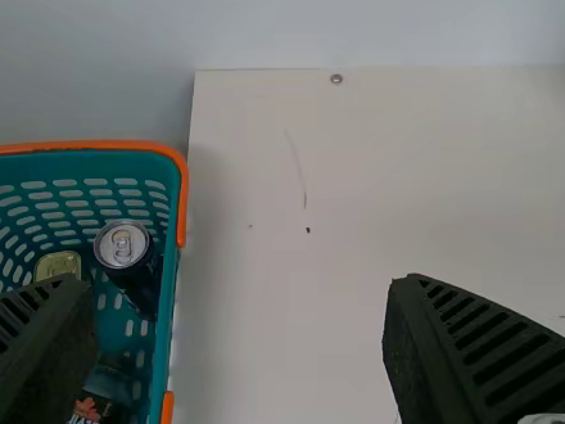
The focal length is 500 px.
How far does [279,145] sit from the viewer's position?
22.01 inches

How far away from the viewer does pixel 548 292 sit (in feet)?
1.52

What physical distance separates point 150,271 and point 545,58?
20.53 inches

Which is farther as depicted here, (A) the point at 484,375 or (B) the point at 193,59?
(B) the point at 193,59

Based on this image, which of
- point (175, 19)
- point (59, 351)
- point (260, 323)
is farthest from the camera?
point (175, 19)

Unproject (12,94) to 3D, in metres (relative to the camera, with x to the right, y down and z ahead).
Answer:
(-0.342, -0.148, 0.634)

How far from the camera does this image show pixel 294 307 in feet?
1.52

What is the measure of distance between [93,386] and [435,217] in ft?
1.28

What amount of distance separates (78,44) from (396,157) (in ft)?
1.25

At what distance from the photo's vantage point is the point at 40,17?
0.55 m

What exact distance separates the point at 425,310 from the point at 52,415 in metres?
0.08

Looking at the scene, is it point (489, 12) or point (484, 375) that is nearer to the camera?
point (484, 375)

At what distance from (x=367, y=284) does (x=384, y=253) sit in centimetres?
3.7

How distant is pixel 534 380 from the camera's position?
0.08 m

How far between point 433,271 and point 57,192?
409 millimetres

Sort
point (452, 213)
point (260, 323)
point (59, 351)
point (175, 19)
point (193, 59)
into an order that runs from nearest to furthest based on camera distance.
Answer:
point (59, 351), point (260, 323), point (452, 213), point (175, 19), point (193, 59)

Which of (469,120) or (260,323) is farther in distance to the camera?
(469,120)

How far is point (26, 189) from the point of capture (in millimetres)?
546

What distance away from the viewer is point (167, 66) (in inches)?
23.93

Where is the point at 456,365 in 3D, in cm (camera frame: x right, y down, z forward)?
(3.0, 2.7, 8.6)

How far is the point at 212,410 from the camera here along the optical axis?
0.42 meters

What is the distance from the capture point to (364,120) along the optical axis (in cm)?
57.4

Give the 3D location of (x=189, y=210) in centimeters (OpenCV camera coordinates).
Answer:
(-9.6, -0.2, 51.9)
